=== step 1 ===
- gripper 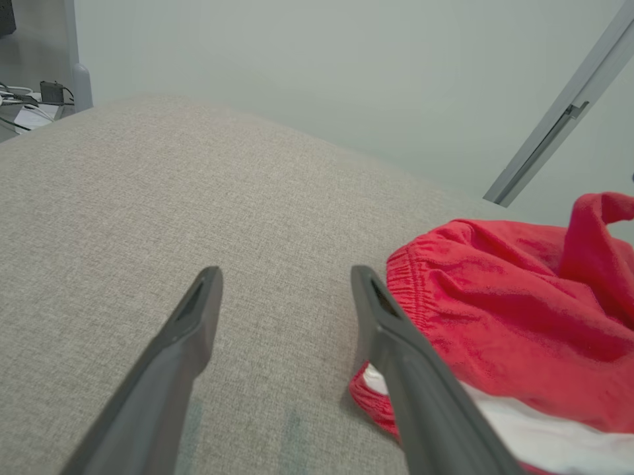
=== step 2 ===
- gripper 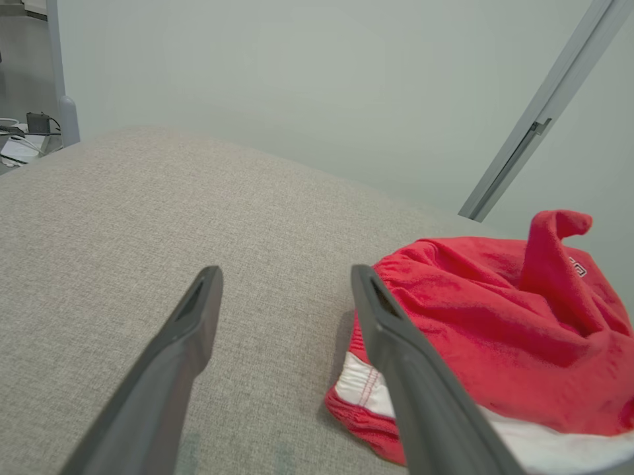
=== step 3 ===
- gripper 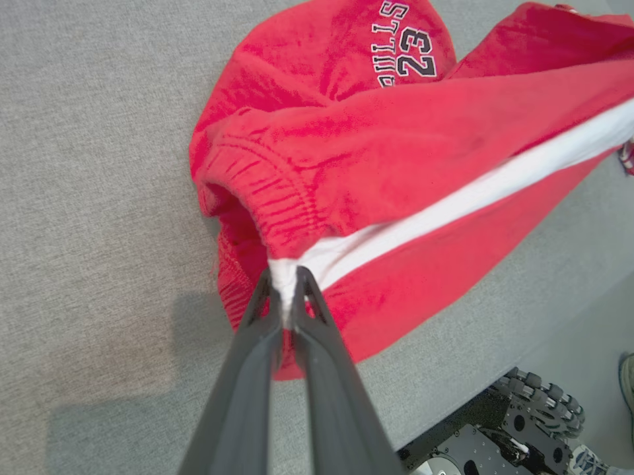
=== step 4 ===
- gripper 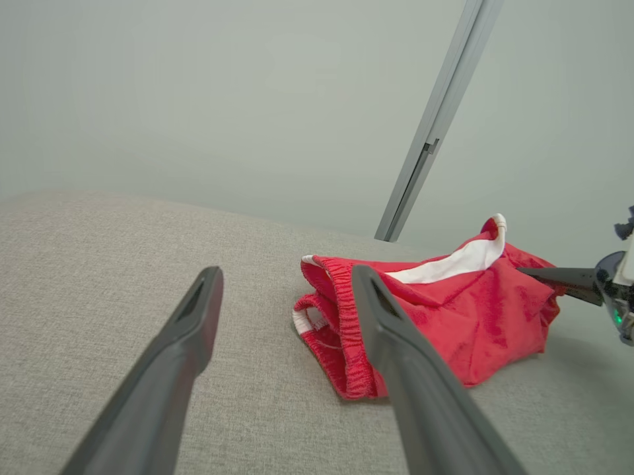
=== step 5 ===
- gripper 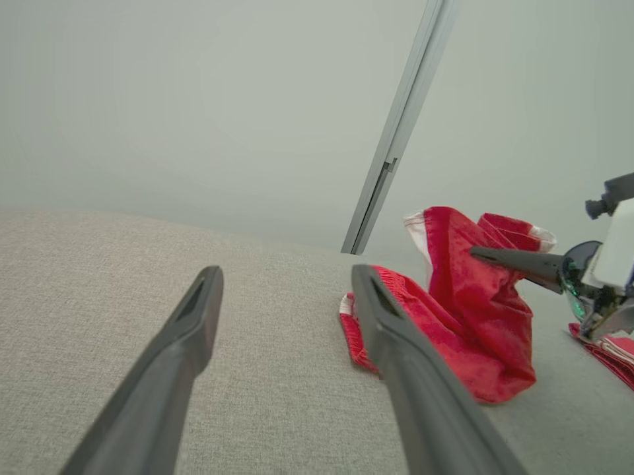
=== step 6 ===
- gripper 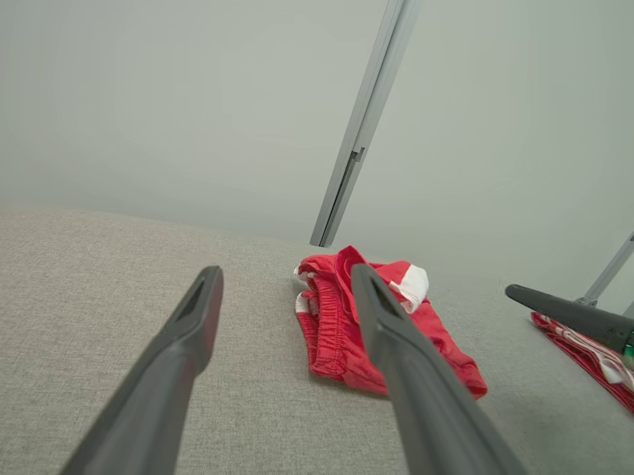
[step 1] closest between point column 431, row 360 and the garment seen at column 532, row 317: point column 431, row 360
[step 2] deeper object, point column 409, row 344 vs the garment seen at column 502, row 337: the garment seen at column 502, row 337
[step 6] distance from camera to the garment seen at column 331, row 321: 0.260 m
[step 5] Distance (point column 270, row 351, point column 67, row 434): 0.148 m
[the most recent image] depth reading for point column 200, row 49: 0.576 m
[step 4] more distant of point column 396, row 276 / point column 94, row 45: point column 94, row 45
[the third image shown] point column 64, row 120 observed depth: 0.172 m
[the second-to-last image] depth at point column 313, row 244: 0.840 m
